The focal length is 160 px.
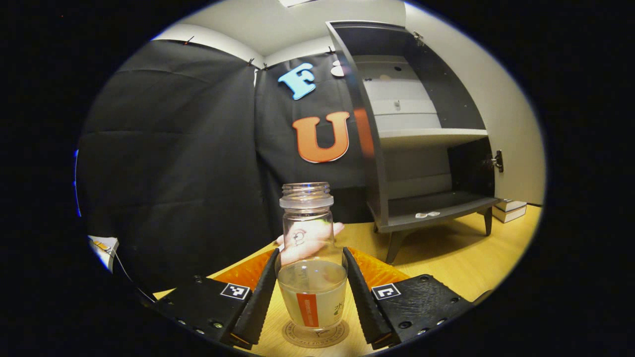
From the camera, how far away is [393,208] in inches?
14.73

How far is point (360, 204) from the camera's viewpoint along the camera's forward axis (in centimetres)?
69.9

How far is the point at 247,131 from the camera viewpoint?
782 millimetres

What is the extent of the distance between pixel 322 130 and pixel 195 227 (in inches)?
32.36

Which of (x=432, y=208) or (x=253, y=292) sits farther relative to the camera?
(x=432, y=208)

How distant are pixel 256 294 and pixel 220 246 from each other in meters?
0.765

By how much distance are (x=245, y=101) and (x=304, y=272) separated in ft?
3.244

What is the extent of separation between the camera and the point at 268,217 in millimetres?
855

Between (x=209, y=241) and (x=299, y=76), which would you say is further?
(x=299, y=76)

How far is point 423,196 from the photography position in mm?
439

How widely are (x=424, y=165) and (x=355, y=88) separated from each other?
0.379 metres

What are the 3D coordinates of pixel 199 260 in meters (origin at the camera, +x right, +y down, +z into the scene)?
(-0.569, 0.437, 0.520)

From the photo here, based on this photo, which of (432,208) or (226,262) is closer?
(432,208)

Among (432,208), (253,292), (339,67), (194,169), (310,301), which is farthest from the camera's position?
(339,67)

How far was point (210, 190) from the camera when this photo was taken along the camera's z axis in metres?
0.625

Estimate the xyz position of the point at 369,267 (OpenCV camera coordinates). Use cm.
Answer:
(4.1, 7.5, 10.1)

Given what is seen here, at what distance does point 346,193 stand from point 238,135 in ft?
2.121

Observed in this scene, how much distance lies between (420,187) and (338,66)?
2.970ft

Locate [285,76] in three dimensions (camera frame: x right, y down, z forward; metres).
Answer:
(-0.205, -0.793, 0.825)

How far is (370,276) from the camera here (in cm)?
8.7

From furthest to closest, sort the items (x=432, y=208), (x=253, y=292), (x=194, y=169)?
(x=194, y=169) > (x=432, y=208) > (x=253, y=292)

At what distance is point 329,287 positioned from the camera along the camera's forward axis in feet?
0.318

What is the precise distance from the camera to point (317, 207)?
0.111m
